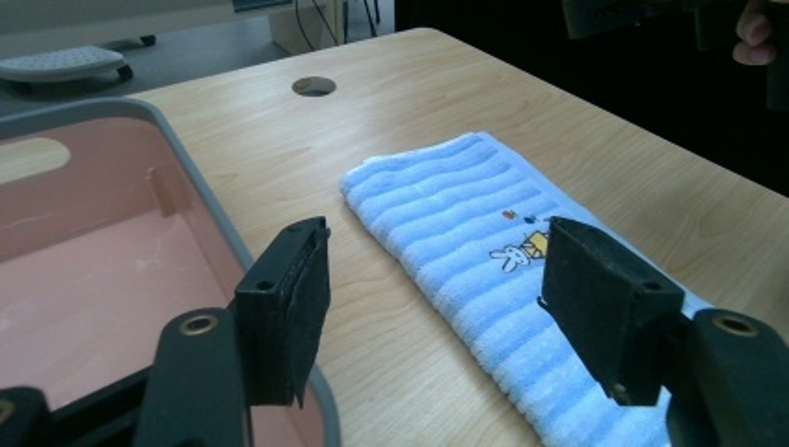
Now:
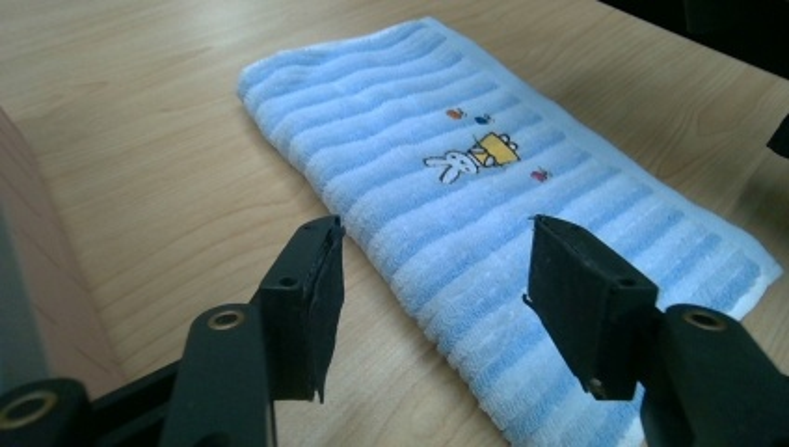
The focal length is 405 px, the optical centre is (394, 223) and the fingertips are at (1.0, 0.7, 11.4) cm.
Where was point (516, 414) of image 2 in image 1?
out of view
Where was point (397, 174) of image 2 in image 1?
[472, 263]
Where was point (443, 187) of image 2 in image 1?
[506, 275]
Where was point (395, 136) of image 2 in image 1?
[466, 232]
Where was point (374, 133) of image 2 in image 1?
[450, 228]
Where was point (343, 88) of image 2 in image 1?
[422, 190]
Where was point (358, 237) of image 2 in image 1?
[444, 310]
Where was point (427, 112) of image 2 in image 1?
[487, 213]
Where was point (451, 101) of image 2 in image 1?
[505, 204]
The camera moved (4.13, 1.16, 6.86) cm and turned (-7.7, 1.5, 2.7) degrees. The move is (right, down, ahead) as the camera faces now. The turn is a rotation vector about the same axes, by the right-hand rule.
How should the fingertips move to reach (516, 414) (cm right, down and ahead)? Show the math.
In image 1: out of view, so can't triangulate
Depth by eye ≈ 13.9 cm
Right of the camera = (x - centre x) · depth / focal length = (516 - 394) · 13.9 / 405 = 4.2 cm
Down from the camera = (y - centre y) · depth / focal length = (414 - 223) · 13.9 / 405 = 6.6 cm
Offset = (right, down, depth) - fingertips = (4.2, 6.6, 13.9) - (1.0, 0.7, 11.4) = (3.2, 5.9, 2.5) cm
Would the fingertips close on that exact spot? no
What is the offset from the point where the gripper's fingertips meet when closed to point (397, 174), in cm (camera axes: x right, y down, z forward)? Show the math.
In image 1: (472, 263)
Lens distortion: small
With the camera's turn undone = (472, 263) rotated by (7.7, -1.5, -2.7) degrees = (461, 205)
Parallax in x = 461 - 397 = 64 px
Pixels from centre = 461 - 394 = 67 px
Depth = (focal length · move right - pixels from centre · move ahead) / parallax = (405 · 4.13 - 67 · 6.86) / 64 = (1672.65 - 459.62) / 64 = 1213.03 / 64 = 19.0 cm
Right of the camera = (x - centre x) · depth / focal length = (397 - 394) · 19.0 / 405 = 0.1 cm
Down from the camera = (y - centre y) · depth / focal length = (174 - 223) · 19.0 / 405 = -2.3 cm
Offset = (right, down, depth) - fingertips = (0.1, -2.3, 19.0) - (1.0, 0.7, 11.4) = (-0.9, -3.0, 7.6) cm
Would the fingertips close on that exact spot? no
